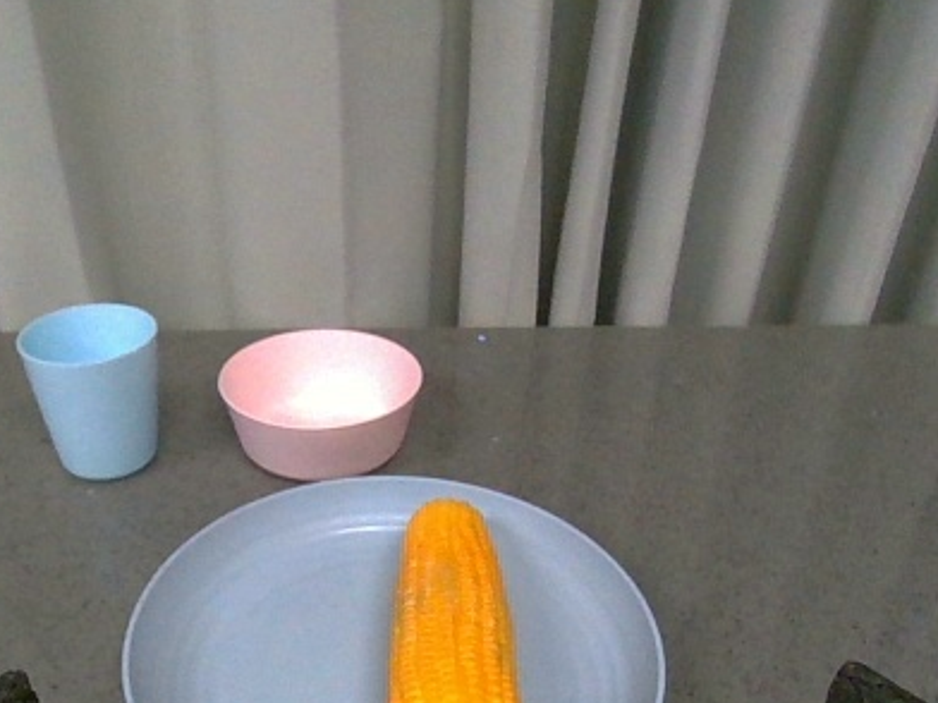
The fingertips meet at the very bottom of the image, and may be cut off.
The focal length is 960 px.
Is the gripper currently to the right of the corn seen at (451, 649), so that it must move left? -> no
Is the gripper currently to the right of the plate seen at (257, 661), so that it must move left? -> yes
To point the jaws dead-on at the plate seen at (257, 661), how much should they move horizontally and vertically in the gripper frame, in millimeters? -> left: 50 mm, then down: 209 mm
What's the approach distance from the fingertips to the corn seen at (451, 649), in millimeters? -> 206 mm
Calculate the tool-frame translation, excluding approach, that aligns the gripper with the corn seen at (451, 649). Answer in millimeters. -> right: 30 mm, then down: 168 mm
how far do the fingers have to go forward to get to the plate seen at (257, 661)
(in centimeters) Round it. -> 25 cm
